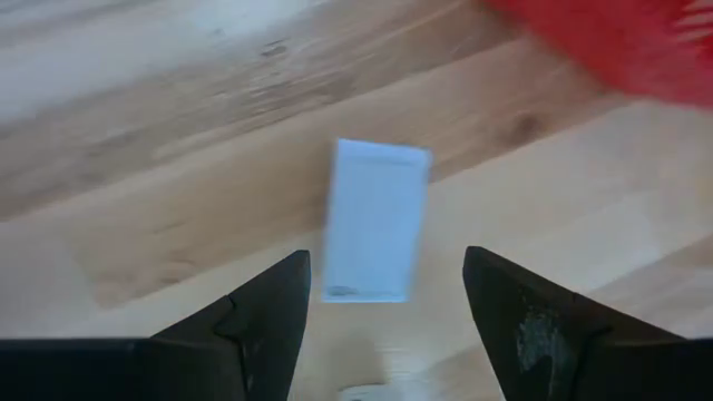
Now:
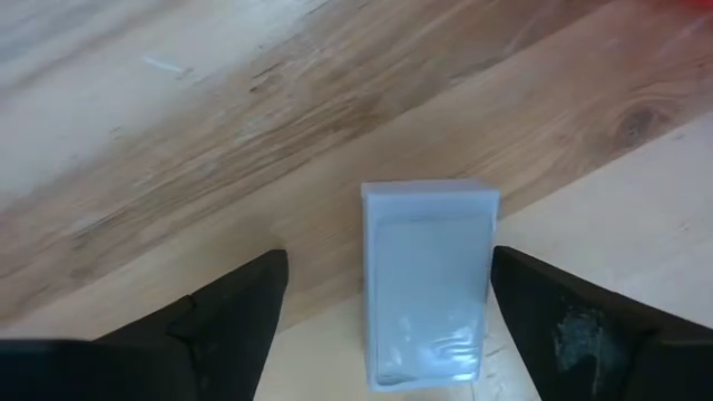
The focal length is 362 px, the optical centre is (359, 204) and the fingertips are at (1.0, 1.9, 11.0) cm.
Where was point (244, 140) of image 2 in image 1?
[251, 90]
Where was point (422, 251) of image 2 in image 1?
[374, 188]
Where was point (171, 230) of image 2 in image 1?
[179, 151]
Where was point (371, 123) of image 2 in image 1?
[348, 93]
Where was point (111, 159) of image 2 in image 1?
[144, 87]
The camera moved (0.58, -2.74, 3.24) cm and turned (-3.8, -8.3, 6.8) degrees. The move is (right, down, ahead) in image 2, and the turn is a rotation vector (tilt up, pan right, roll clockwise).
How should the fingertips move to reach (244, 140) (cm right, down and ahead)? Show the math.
Match in image 1: (251, 90)
Lens distortion: small
With the camera's turn undone = (251, 90) rotated by (3.8, 8.3, -6.8) degrees = (290, 78)
Disparity in y = 78 − 140 = -62 px
Pixels from centre = 78 − 204 = -126 px
Depth = (focal length × move down − pixels from centre × move ahead) / disparity = (362 × (-2.74) − (-126) × 3.24) / (-62) = (-991.88 − (-408.24)) / (-62) = -583.64 / (-62) = 9.4 cm
Right of the camera = (x − centre x) × depth / focal length = (244 − 359) × 9.4 / 362 = -3.0 cm
Down from the camera = (y − centre y) × depth / focal length = (140 − 204) × 9.4 / 362 = -1.7 cm
From the fingertips = (right, down, depth) − fingertips = (-3.0, -1.7, 9.4) − (1.0, 1.9, 11.0) = (-4.0, -3.6, -1.6) cm
Between the fingers? no
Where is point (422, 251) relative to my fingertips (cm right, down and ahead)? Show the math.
Match in image 1: (374, 188)
Lens distortion: small
With the camera's turn undone = (374, 188) rotated by (3.8, 8.3, -6.8) degrees = (424, 159)
Disparity in y = 159 − 251 = -92 px
Pixels from centre = 159 − 204 = -45 px
Depth = (focal length × move down − pixels from centre × move ahead) / disparity = (362 × (-2.74) − (-45) × 3.24) / (-92) = (-991.88 − (-145.8)) / (-92) = -846.08 / (-92) = 9.2 cm
Right of the camera = (x − centre x) × depth / focal length = (422 − 359) × 9.2 / 362 = 1.6 cm
Down from the camera = (y − centre y) × depth / focal length = (251 − 204) × 9.2 / 362 = 1.2 cm
From the fingertips = (right, down, depth) − fingertips = (1.6, 1.2, 9.2) − (1.0, 1.9, 11.0) = (0.6, -0.7, -1.8) cm
Between the fingers? maybe
